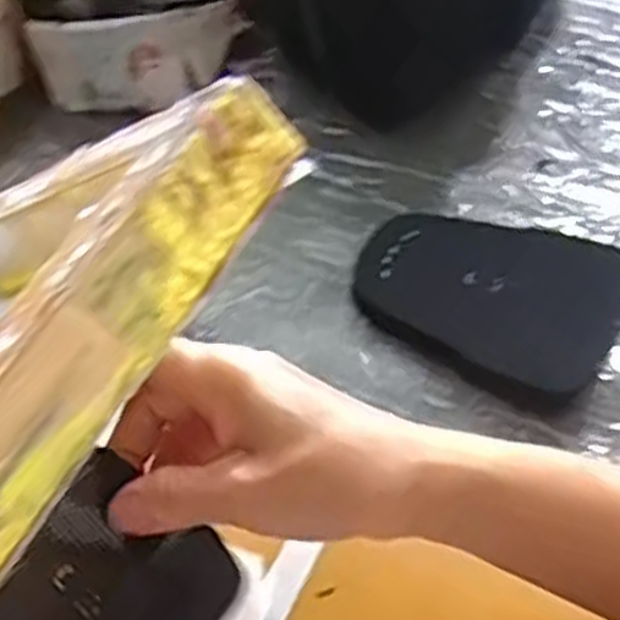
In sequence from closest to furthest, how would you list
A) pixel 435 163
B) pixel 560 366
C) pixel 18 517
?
pixel 18 517
pixel 560 366
pixel 435 163

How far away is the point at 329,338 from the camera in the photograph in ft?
1.812

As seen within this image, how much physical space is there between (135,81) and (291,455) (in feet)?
1.335

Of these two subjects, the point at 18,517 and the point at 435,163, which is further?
the point at 435,163

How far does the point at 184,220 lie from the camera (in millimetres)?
257

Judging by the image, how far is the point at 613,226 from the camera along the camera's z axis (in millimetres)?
570

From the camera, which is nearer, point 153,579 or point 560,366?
point 153,579

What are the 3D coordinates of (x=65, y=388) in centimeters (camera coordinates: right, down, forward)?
(-5.8, 1.8, 23.3)

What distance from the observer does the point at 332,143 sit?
64.3 centimetres

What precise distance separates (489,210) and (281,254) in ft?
0.433

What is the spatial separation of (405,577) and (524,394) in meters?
0.133

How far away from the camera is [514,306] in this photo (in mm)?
524

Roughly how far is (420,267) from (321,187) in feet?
0.352

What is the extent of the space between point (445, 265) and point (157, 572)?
0.745ft

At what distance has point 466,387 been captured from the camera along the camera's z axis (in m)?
0.518

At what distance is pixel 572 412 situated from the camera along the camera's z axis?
0.499 metres

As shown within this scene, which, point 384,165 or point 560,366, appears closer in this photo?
point 560,366

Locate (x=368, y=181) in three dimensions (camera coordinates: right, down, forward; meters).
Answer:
(0.038, -0.083, 0.618)

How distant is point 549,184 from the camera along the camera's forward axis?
1.963 ft

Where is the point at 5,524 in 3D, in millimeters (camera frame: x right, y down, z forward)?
(-67, 47, 220)

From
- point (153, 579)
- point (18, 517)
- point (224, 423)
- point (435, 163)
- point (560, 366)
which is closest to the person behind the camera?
point (18, 517)

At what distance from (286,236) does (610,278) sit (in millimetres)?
193

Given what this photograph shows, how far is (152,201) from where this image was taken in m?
0.252
